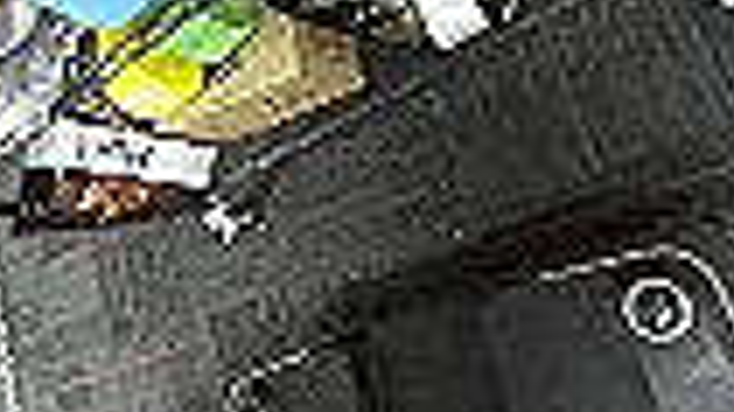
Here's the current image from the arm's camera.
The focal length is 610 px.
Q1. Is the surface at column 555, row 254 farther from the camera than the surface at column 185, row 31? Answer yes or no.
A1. yes

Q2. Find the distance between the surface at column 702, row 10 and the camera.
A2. around 785 mm

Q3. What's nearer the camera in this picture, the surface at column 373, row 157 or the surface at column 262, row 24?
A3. the surface at column 262, row 24

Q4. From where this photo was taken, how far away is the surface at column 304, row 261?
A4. around 1153 mm

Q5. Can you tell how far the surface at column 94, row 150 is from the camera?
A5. around 831 mm

